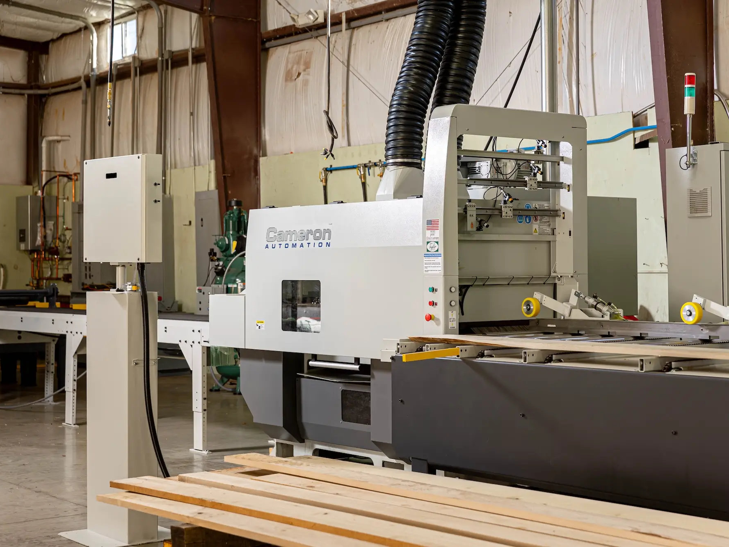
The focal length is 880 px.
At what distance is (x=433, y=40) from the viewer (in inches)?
159

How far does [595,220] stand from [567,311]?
1.81 meters

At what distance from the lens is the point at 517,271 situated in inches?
140

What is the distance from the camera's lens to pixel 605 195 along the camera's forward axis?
5750mm

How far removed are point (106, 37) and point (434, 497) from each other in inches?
356

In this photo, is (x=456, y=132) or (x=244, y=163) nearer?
(x=456, y=132)

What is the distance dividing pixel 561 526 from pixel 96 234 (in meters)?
2.35

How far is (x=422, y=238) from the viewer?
3331mm

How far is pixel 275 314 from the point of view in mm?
4000

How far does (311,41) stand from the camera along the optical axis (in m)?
8.03

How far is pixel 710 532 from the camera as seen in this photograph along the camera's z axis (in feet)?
6.93

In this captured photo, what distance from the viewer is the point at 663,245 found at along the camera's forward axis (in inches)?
215

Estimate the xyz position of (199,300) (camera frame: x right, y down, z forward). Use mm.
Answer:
(-1250, 203, 6715)

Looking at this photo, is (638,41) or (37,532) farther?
(638,41)

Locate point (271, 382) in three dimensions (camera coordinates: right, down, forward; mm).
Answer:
(-429, 501, 4067)

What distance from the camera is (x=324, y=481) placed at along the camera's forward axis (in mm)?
2852

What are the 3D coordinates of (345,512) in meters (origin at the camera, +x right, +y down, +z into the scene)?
(-0.05, 0.66, 2.42)

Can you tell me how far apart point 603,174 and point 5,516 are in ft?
13.2

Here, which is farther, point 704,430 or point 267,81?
point 267,81

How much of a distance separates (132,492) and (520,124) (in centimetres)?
198

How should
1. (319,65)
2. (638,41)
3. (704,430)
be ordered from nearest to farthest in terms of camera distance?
(704,430) < (638,41) < (319,65)

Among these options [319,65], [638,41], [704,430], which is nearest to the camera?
[704,430]

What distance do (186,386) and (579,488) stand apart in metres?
6.61
